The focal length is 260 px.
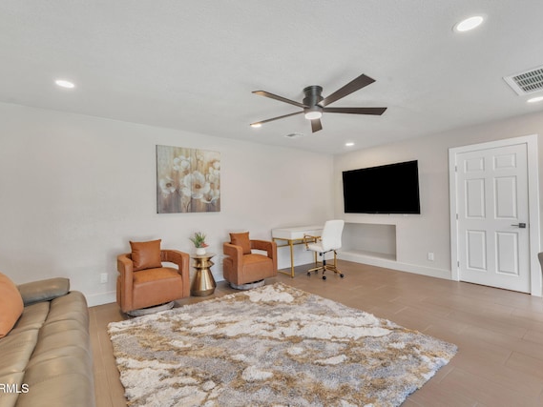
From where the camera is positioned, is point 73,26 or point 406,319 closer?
point 73,26

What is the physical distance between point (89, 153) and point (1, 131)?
853 millimetres

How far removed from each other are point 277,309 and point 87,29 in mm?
3202

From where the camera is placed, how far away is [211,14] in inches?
65.2

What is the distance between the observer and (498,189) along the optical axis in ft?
13.2

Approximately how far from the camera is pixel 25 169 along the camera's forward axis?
3.06 metres

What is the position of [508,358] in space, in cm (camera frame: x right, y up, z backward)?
(194, -128, -222)

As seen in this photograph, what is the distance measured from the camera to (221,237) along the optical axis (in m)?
4.61

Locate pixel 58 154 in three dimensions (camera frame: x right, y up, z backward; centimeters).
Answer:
(-268, 61, -326)

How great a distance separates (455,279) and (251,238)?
11.5 feet

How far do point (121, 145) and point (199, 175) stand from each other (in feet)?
3.93

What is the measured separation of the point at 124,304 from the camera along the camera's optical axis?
2976 millimetres

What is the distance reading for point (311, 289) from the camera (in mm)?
4110

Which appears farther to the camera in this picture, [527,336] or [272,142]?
[272,142]

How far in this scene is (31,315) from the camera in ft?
6.54

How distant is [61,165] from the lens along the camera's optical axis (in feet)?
10.7

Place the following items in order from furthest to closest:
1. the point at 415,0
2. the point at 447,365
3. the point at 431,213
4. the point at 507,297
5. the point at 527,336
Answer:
1. the point at 431,213
2. the point at 507,297
3. the point at 527,336
4. the point at 447,365
5. the point at 415,0

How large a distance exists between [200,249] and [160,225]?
28.6 inches

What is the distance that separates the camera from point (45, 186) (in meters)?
3.17

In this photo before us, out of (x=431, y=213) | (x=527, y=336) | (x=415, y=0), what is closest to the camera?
(x=415, y=0)

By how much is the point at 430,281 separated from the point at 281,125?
3.54 m

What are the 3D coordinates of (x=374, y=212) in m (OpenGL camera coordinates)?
(2.14, -0.18, -5.59)
